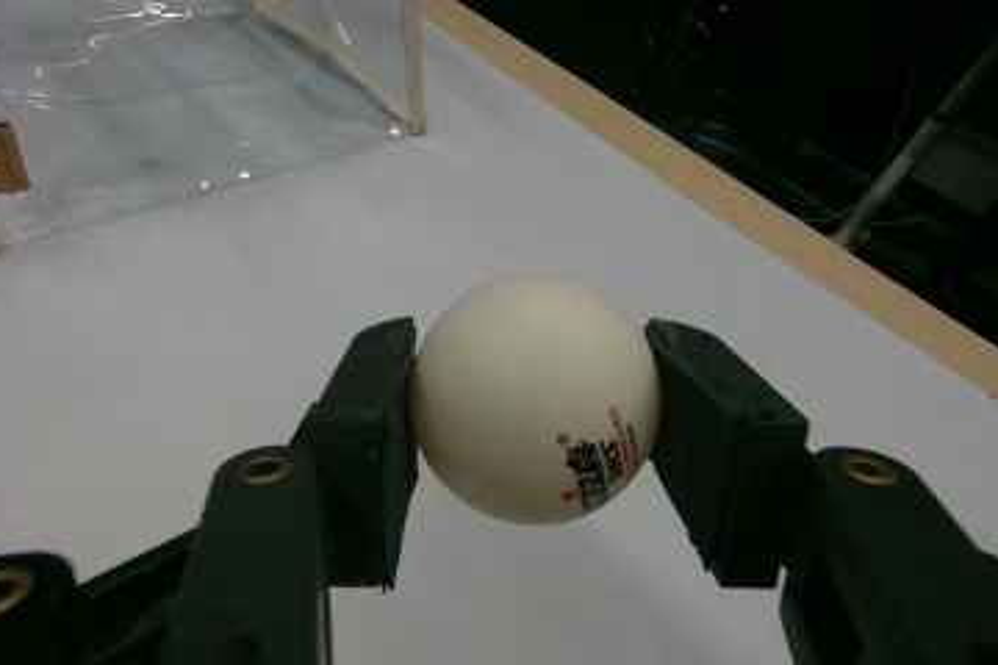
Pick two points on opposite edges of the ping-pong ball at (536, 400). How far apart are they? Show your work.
True size ≈ 3.6 cm
Edge pixels: (536, 278), (536, 525)
Size in pixels = 525 − 278 = 247 px
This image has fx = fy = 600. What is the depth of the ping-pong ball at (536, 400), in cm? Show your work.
Distance from the camera = focal length × true size / size in pixels = 600 × 3.6 / 247 = 8.7 cm
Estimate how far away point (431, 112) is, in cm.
41.4
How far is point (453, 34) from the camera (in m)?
0.551
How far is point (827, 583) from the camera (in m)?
0.064
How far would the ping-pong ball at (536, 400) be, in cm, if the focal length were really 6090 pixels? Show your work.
Distance from the camera = focal length × true size / size in pixels = 6090 × 3.6 / 247 = 88.8 cm
